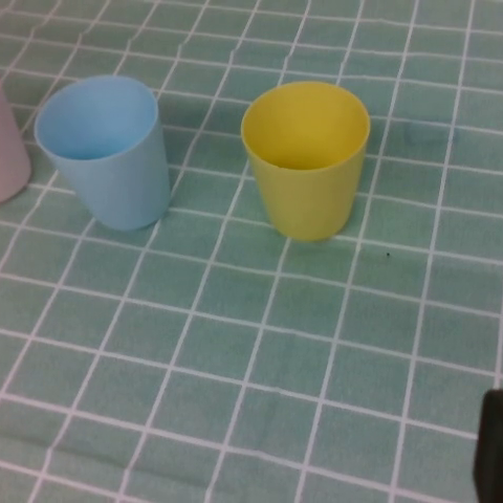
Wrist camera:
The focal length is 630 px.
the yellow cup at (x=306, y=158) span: 10.4 centimeters
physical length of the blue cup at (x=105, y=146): 10.3 centimeters
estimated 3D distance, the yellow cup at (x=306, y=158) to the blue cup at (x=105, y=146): 14.3 centimeters
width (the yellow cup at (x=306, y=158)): 6.8 centimeters
